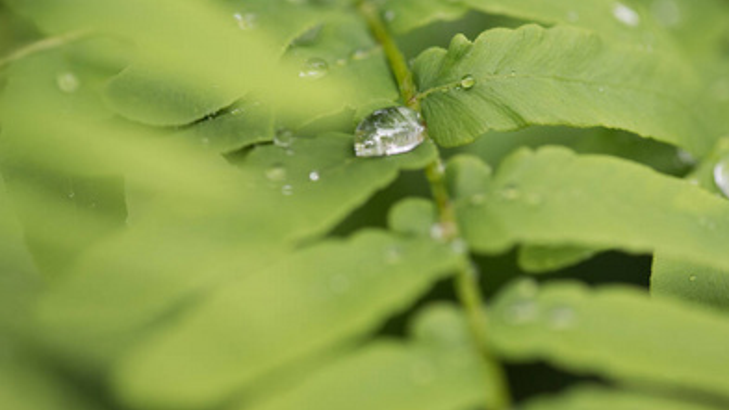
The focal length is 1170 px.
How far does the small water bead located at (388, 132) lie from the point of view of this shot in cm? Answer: 9.9
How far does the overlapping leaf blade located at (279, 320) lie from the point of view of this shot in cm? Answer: 8.0
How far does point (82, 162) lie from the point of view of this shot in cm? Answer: 9.1
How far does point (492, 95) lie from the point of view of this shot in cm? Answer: 10.4
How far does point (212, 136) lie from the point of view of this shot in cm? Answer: 10.0
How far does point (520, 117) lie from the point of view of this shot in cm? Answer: 10.1
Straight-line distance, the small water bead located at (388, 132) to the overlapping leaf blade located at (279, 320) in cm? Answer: 2.4
